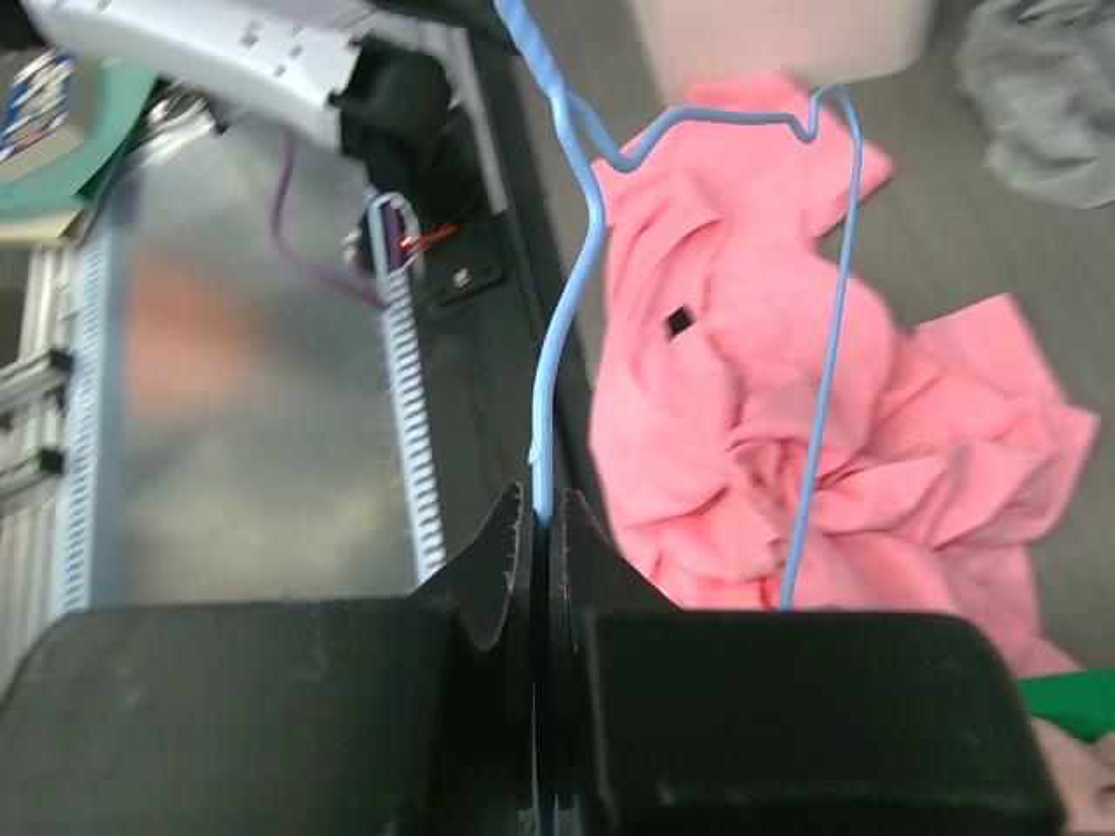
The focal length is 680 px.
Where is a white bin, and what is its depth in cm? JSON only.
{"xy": [823, 42], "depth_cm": 46.9}
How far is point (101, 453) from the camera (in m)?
0.663
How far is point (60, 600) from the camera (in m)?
0.620
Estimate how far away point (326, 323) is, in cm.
60.8
